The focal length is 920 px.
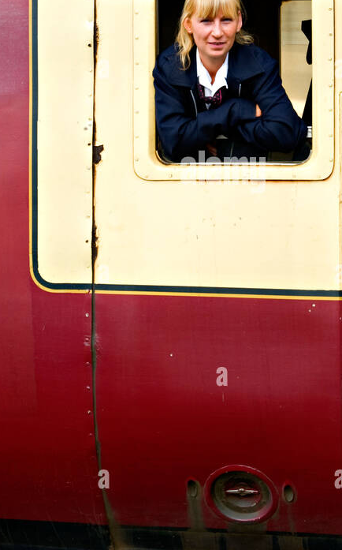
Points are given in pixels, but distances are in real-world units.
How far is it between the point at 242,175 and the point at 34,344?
0.88 metres

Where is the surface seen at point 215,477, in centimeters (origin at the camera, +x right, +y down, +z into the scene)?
(15, 66, 305)

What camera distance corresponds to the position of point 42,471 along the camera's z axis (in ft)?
10.4

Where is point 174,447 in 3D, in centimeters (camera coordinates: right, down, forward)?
(1, 56, 303)

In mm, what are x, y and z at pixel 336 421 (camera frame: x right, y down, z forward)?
(520, 460, 2898)

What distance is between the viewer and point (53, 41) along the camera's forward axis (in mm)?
2985

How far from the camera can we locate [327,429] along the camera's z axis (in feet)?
9.55

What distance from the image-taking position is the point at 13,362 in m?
3.10

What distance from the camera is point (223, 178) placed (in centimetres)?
290

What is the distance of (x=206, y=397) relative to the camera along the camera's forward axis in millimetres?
2959

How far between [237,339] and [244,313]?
0.09 metres

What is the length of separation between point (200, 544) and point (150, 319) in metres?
0.80

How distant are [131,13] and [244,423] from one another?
1365mm

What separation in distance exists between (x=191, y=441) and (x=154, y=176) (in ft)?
2.83

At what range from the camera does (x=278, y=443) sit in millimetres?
2955

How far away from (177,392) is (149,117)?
888 mm

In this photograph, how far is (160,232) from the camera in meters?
2.96

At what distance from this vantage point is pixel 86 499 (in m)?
3.16
